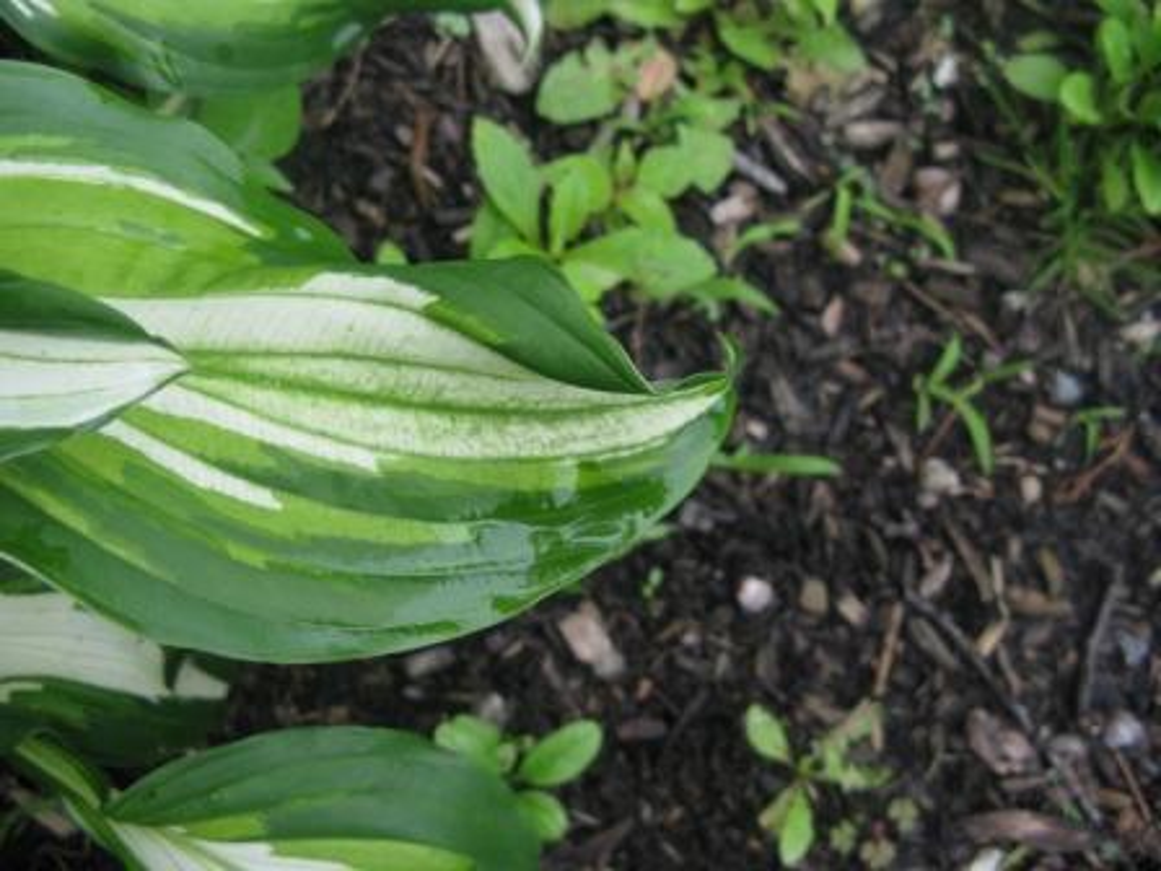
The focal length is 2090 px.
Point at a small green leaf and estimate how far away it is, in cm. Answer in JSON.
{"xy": [646, 260], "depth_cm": 49.4}
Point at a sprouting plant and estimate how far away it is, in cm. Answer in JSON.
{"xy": [605, 216], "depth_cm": 51.0}
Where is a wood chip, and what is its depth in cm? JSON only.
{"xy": [1027, 830], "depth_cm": 50.2}
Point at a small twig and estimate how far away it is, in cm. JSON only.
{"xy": [1004, 701], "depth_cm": 51.0}
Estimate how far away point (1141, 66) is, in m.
0.526
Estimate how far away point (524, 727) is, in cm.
48.7
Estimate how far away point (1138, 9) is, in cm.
53.1
